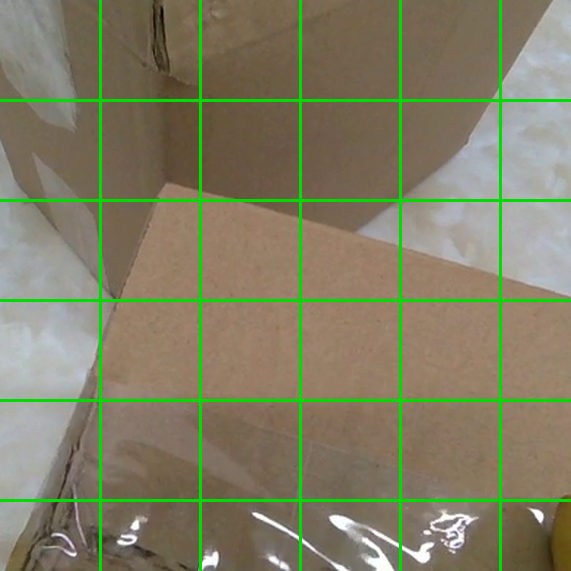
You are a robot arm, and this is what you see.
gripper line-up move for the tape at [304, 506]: 1 centimetre to the right and 1 centimetre up
